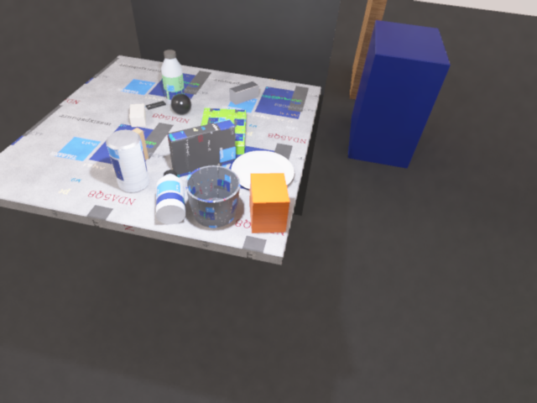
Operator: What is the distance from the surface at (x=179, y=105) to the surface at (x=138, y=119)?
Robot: 113 mm
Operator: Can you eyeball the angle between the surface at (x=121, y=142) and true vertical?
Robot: 89°
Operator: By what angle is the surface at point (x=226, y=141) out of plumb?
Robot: 0°
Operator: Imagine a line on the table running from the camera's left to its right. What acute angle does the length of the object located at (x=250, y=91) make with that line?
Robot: 39°
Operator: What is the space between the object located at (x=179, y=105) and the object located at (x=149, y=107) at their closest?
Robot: 40 mm
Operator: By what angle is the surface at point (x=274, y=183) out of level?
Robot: 0°
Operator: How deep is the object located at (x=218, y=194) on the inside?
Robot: 80 mm
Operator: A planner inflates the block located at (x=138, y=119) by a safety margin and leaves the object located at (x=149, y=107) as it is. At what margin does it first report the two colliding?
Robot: 15 mm
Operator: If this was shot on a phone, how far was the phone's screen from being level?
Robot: 46°
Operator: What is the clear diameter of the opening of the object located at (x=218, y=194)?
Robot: 99 mm
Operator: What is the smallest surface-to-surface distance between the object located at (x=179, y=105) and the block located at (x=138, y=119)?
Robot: 70 mm
